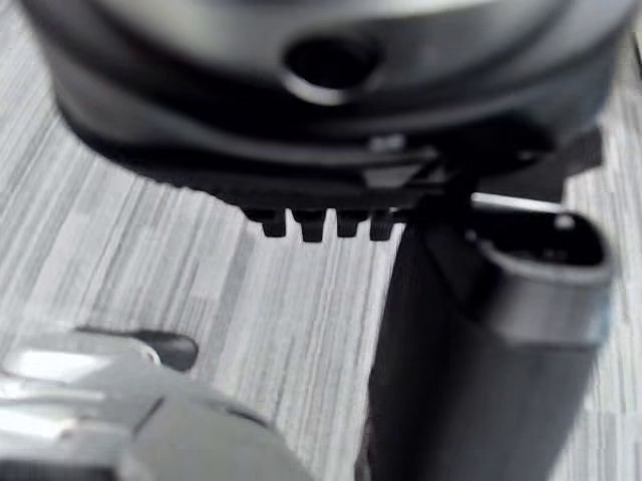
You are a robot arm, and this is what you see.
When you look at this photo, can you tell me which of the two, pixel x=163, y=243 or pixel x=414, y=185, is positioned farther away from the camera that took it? pixel x=163, y=243
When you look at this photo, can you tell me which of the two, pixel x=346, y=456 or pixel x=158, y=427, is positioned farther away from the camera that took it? pixel x=346, y=456
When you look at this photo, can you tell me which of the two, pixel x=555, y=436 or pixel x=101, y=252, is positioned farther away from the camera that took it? pixel x=101, y=252
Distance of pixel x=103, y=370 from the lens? about 6 in
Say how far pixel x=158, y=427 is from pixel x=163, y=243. about 21 in
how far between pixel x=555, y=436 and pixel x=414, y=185 about 2 in
